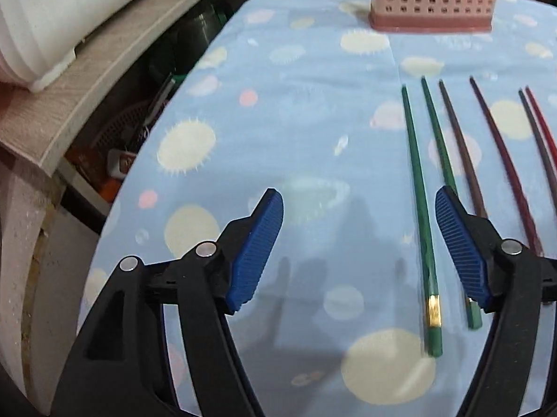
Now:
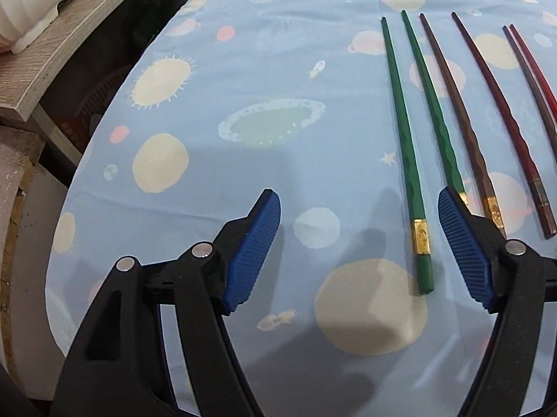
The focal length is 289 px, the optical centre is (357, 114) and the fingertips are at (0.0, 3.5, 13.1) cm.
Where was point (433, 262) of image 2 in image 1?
[443, 331]
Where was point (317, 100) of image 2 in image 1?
[341, 180]
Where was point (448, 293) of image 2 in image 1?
[455, 355]
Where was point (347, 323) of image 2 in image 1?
[367, 378]
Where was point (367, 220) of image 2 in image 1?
[387, 296]
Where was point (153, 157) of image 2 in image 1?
[184, 228]
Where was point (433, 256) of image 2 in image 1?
[444, 326]
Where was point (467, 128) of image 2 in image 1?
[479, 206]
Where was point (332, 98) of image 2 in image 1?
[356, 178]
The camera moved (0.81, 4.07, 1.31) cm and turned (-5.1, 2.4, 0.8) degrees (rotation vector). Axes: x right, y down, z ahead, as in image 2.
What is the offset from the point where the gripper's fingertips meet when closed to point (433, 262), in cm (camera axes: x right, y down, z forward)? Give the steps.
Same point in image 1: (443, 331)
Lens distortion: too large to triangulate
Depth by eye ≈ 13.3 cm
Right of the camera ≈ 4.0 cm
Down from the camera ≈ 7.7 cm
Offset = (right, down, depth) − fingertips = (4.0, 7.7, 13.3) − (0.0, 3.5, 13.1) = (4.0, 4.2, 0.2) cm
Is that point where the fingertips would close? no
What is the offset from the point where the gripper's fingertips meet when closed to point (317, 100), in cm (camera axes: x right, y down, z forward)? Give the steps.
Same point in image 1: (341, 180)
Lens distortion: small
With the camera's turn undone = (341, 180) rotated by (5.1, -2.4, -0.8) degrees = (330, 154)
Disparity in y = 154 − 100 = 54 px
Pixels from centre = 154 − 114 = 40 px
Depth = (focal length × move down − pixels from centre × move ahead) ÷ disparity = (289 × 4.07 − 40 × 1.31) ÷ 54 = (1176.23 − 52.4) ÷ 54 = 1123.83 ÷ 54 = 20.8 cm
Right of the camera = (x − centre x) × depth ÷ focal length = (317 − 357) × 20.8 ÷ 289 = -2.9 cm
Down from the camera = (y − centre y) × depth ÷ focal length = (100 − 114) × 20.8 ÷ 289 = -1.0 cm
Offset = (right, down, depth) − fingertips = (-2.9, -1.0, 20.8) − (0.0, 3.5, 13.1) = (-2.9, -4.5, 7.7) cm
Is that point where the fingertips would close? no
